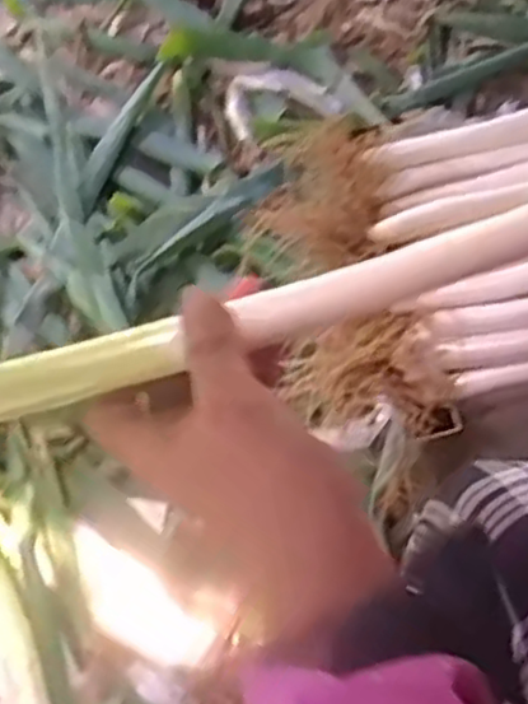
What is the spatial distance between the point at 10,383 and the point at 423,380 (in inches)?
11.43

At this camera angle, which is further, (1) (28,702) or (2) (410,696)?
(1) (28,702)

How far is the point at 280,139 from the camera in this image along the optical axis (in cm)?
113.2

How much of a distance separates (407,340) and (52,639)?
1.339ft

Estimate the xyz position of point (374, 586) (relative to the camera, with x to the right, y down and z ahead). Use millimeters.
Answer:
(46, 95, 354)

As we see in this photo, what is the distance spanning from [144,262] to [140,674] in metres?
0.472

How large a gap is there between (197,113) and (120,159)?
128 mm

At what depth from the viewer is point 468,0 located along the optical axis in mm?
1255

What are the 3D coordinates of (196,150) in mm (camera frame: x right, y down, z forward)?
(-86, -261, 1121)

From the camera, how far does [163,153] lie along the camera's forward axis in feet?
3.677

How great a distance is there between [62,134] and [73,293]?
0.242m

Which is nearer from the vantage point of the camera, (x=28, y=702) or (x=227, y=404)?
(x=227, y=404)

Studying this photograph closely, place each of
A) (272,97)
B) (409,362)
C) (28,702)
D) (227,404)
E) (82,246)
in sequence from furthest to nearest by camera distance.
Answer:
(272,97) > (82,246) > (28,702) > (409,362) > (227,404)

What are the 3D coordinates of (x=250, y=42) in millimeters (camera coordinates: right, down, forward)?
(-19, -431, 1194)

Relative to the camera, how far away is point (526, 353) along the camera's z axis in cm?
59.5

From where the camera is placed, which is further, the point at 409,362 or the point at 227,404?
the point at 409,362

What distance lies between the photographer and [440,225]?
64.6cm

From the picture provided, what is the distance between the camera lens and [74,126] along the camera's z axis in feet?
3.849

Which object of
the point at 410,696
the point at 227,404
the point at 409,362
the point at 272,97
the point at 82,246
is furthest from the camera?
the point at 272,97

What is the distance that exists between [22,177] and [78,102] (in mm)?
162

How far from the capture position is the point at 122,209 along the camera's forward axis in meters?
1.066

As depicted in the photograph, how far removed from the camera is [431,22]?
1.232 m

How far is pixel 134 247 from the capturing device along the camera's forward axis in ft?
3.465
